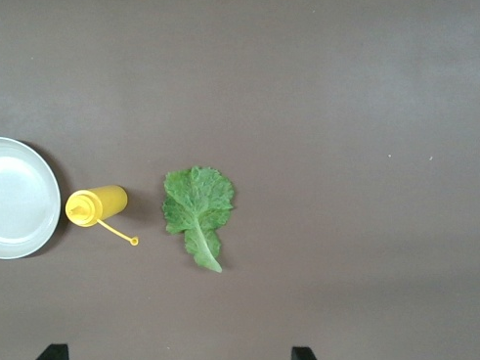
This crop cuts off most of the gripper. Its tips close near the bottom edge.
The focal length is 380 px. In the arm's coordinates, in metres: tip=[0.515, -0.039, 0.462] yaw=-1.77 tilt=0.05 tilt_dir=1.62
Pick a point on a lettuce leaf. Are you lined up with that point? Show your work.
Lettuce leaf: at (198, 210)
Where the gripper would land: (213, 218)
Error right in the image ≈ -0.022 m
Error up in the image ≈ 0.015 m
Image right, in the arm's axes = (cos(yaw), sin(yaw)) = (cos(-1.77), sin(-1.77)) = (-0.198, -0.980)
Image up, in the arm's axes = (-sin(yaw), cos(yaw)) = (0.980, -0.198)
Move = error right × image right + error up × image up = -0.022 × (-0.198, -0.980) + 0.015 × (0.980, -0.198) = (0.019, 0.019) m
New position = tip + move = (0.515, -0.039) + (0.019, 0.019) = (0.534, -0.020) m
Distance to move = √(0.019² + 0.019²) = 0.027 m
Lined up (within 0.02 m)? 0.027 ≥ 0.02, so no
